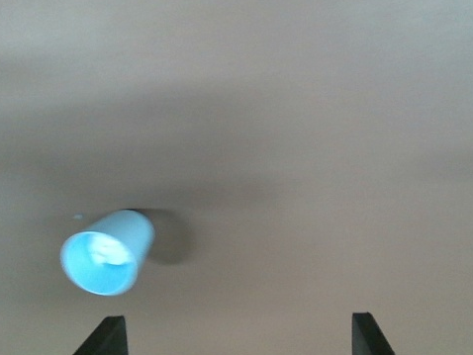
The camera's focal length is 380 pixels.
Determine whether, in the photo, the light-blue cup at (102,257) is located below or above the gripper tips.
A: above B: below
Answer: A
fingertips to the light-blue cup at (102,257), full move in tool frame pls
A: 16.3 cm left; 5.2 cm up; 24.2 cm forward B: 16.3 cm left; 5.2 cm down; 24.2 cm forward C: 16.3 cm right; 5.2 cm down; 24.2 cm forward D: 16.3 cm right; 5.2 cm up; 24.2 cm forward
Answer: B
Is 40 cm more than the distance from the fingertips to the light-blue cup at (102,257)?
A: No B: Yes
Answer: B
